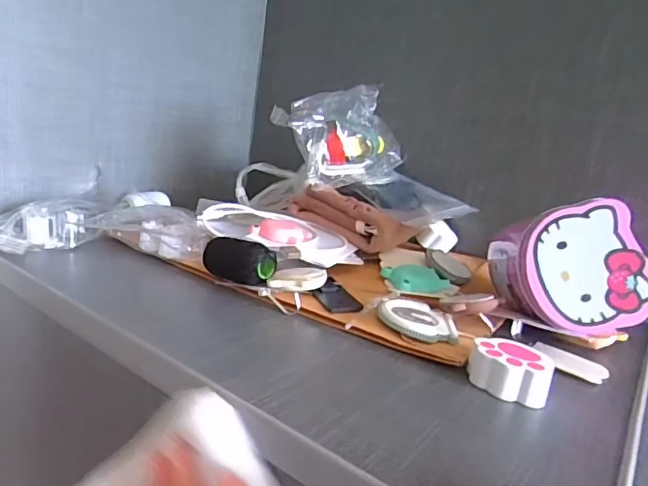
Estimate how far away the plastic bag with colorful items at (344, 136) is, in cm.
46.2
